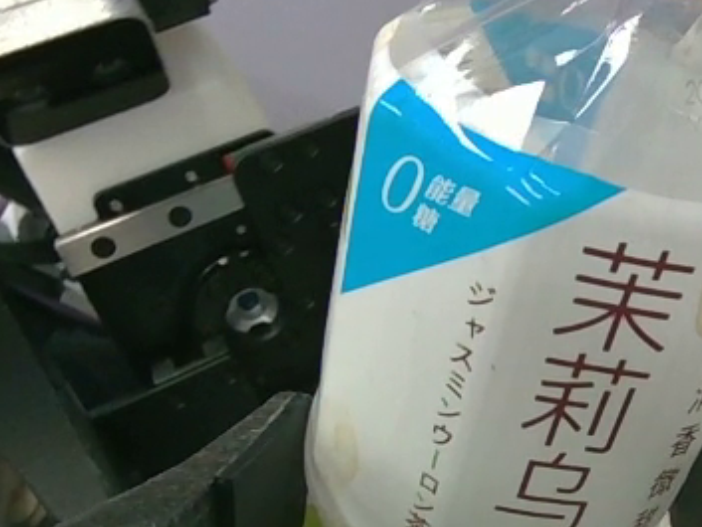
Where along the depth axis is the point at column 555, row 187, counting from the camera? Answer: 80 mm
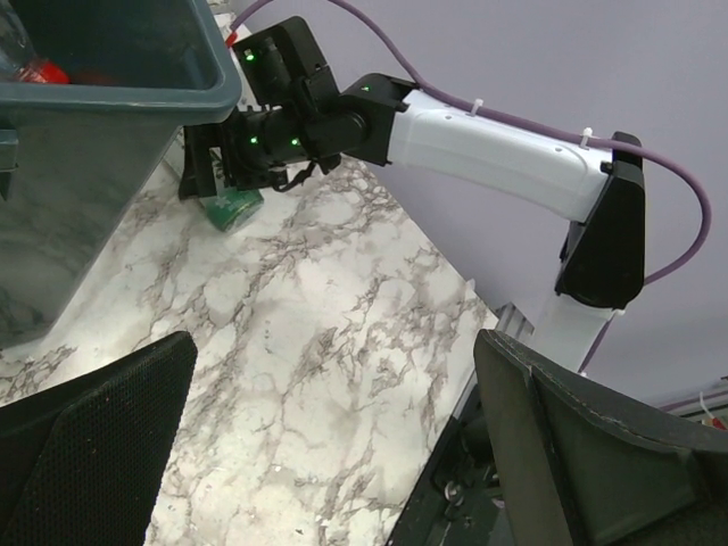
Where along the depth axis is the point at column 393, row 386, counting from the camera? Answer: 664 mm
